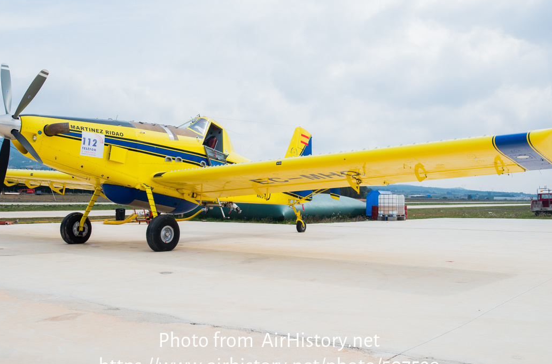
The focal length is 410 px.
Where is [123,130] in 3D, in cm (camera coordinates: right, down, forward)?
(-352, -119, 931)

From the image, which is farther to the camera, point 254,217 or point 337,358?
point 254,217

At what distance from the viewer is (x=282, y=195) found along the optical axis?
14.7 meters

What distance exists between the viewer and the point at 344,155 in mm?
7548

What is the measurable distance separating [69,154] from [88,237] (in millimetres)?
2912

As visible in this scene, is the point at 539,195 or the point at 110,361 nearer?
the point at 110,361

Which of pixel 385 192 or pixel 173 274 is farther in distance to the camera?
pixel 385 192

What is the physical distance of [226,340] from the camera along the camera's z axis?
124 inches

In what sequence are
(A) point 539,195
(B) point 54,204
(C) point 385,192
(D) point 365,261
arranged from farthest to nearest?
(B) point 54,204, (A) point 539,195, (C) point 385,192, (D) point 365,261

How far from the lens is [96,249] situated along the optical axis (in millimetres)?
9158

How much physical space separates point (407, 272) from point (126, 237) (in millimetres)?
8928

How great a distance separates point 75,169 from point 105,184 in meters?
0.86

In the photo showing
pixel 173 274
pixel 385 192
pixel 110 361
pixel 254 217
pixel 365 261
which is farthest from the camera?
pixel 385 192

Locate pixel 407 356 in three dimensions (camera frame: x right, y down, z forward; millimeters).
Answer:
(921, 1221, 2865)

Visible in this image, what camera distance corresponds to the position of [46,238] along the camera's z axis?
11486 millimetres

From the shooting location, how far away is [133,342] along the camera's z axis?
3.08m

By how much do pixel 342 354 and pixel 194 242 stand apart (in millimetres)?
8892

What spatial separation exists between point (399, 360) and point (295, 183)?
23.3 feet

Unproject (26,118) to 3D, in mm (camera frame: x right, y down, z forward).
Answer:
(-5167, -1318, 8346)

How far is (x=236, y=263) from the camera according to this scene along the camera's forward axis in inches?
292

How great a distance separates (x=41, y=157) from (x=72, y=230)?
2417mm

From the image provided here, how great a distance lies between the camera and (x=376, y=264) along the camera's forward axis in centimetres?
738

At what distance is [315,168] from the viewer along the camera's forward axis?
8107 millimetres
